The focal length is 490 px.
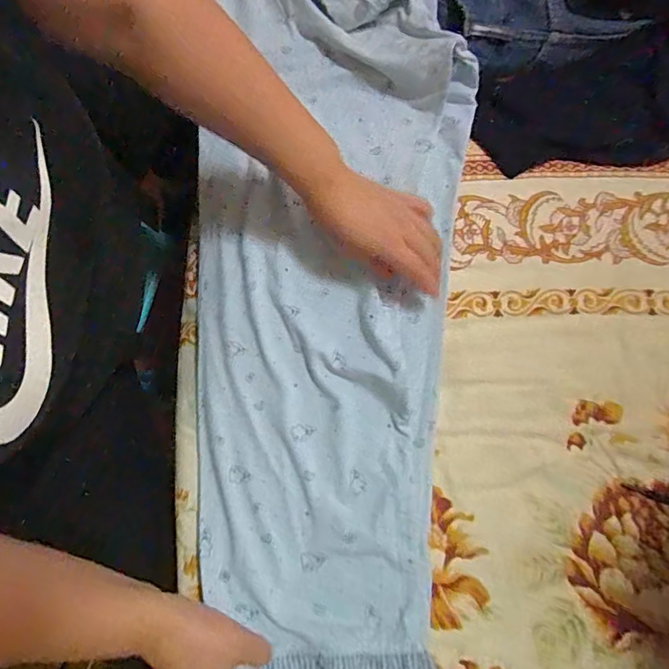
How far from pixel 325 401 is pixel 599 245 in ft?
1.061

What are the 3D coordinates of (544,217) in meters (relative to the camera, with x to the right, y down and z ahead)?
(0.214, -0.125, 0.526)

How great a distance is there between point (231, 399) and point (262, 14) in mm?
412

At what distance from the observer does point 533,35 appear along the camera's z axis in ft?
1.651

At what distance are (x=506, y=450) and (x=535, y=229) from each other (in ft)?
0.728

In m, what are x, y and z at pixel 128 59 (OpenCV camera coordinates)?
(-0.145, -0.192, 0.307)

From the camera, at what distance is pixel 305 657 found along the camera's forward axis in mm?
468

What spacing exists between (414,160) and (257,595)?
0.440m

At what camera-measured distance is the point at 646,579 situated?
51.8cm

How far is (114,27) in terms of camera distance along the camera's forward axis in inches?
11.18

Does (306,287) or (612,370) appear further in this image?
(612,370)

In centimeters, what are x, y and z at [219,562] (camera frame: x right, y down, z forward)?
(-10.9, 20.3, 47.7)

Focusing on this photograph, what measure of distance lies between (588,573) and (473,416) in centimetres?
16.2

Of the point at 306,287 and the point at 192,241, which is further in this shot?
the point at 192,241

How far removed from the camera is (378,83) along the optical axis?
504mm

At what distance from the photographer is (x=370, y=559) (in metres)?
0.483

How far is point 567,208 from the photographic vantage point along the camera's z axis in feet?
1.742

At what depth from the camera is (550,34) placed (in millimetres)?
507

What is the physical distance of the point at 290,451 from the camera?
0.486 meters
